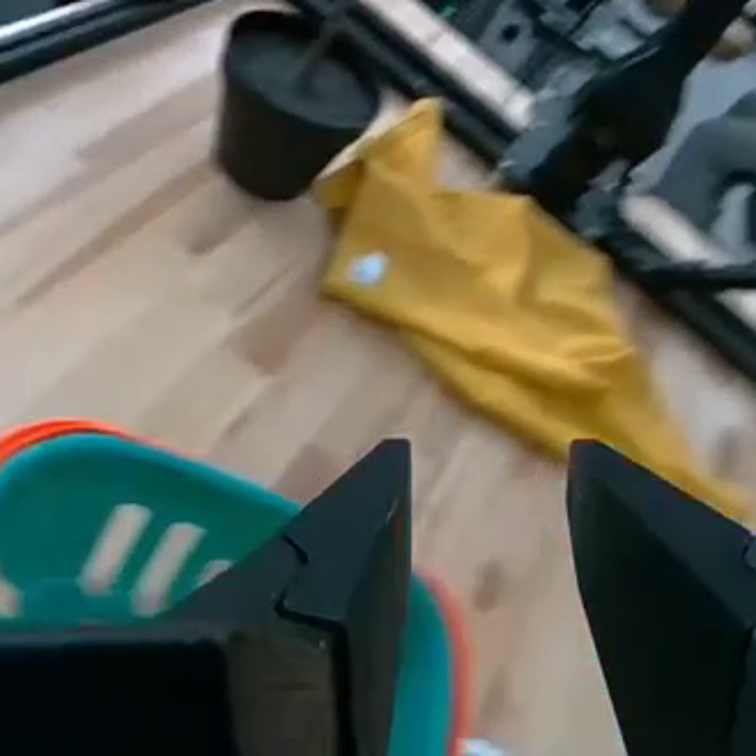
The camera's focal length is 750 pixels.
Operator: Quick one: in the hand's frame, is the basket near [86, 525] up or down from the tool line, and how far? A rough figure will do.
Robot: down by 0.14 m
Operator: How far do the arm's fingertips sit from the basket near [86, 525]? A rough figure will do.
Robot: 0.31 m
